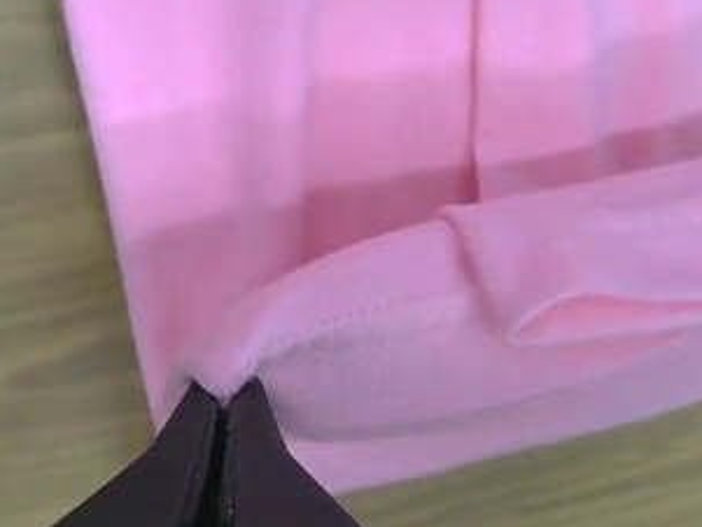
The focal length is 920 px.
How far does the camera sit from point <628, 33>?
The depth is 0.224 meters.
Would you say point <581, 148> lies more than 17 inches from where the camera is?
no
